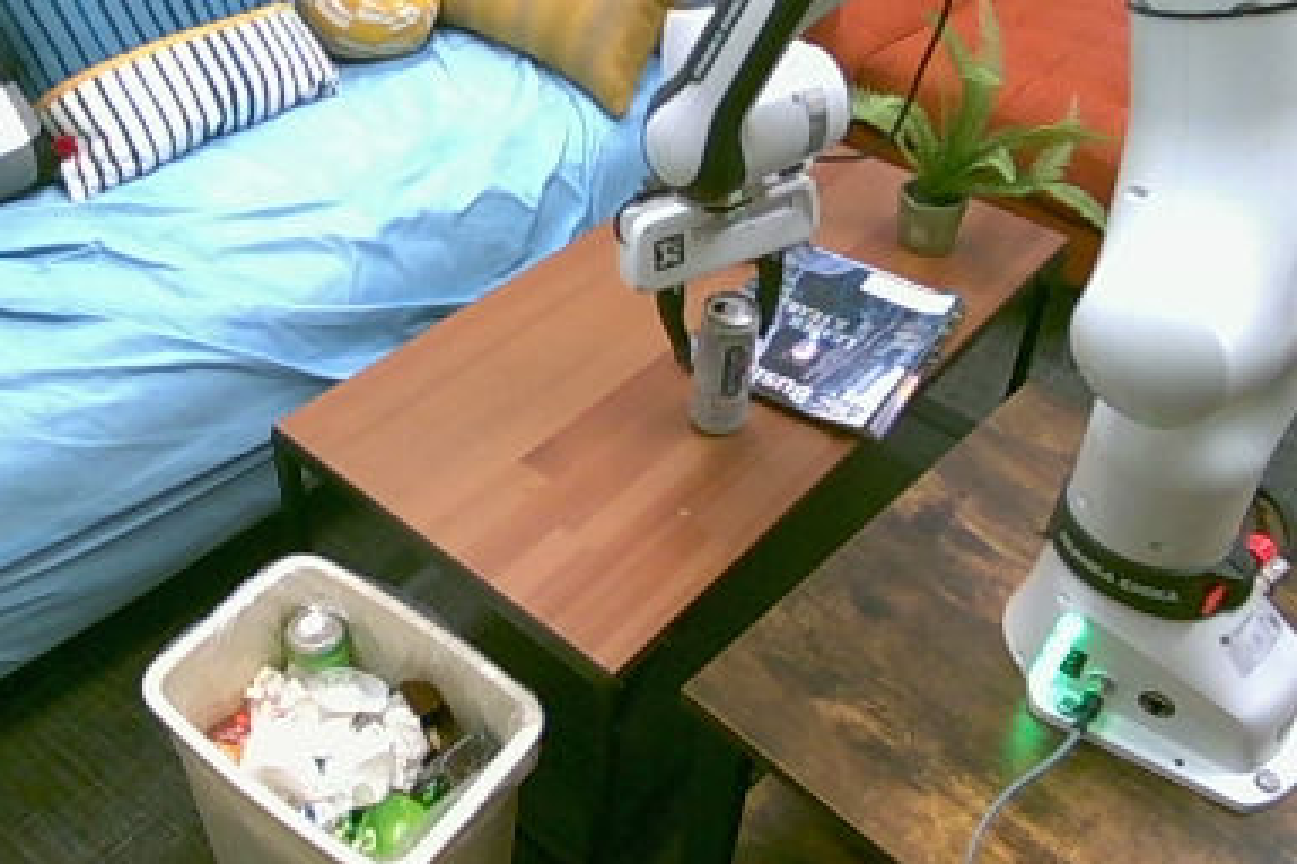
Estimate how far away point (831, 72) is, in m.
1.07
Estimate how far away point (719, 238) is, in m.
1.22
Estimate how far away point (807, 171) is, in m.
1.21
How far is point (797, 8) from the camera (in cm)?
92.1
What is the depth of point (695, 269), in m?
1.22
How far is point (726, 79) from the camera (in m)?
0.98
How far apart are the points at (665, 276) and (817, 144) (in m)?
0.20
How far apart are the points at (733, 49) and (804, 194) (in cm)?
30.2
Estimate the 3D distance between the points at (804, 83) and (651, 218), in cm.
19.2
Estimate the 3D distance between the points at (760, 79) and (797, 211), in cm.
30.1
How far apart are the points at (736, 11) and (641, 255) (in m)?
0.29
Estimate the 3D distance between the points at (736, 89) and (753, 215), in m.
0.27
